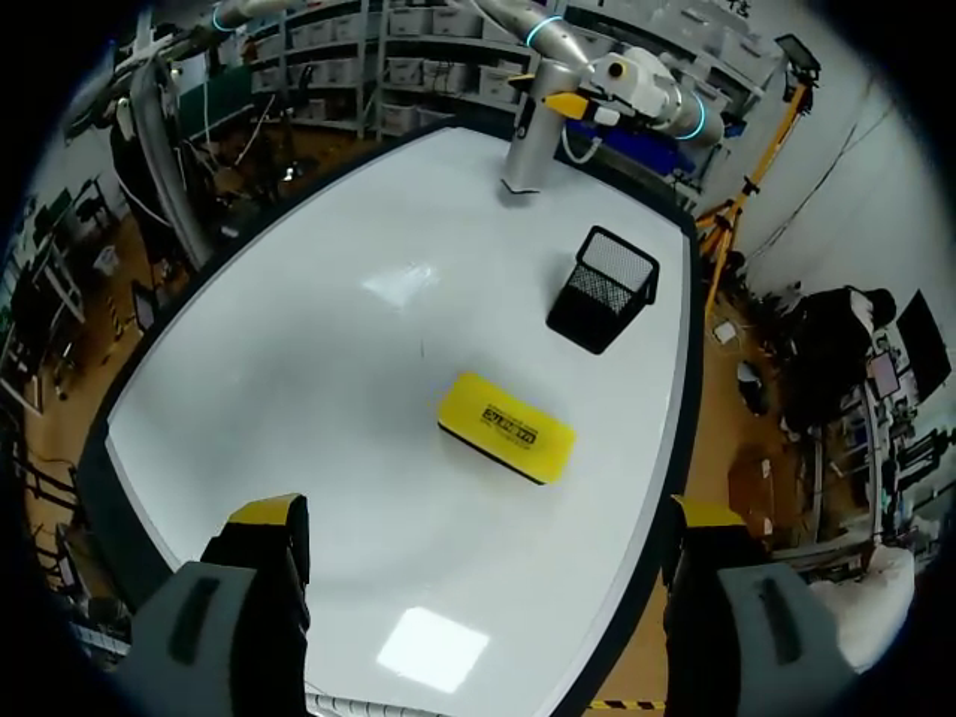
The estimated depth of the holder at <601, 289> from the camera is 25.8 cm.
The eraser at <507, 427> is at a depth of 24.3 cm.
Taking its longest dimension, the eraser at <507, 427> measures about 11.1 cm.
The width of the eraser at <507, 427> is 5.1 cm.
